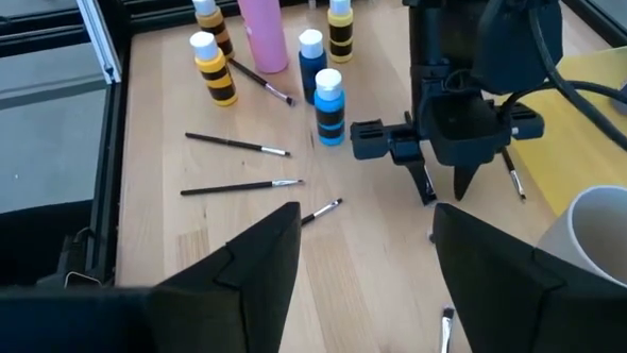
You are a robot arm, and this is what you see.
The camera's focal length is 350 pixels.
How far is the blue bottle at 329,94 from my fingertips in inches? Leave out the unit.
10.5
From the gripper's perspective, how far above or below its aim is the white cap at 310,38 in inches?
1.8 up
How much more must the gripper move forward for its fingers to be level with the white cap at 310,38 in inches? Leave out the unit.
12.5
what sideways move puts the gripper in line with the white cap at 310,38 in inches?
1.7 to the left
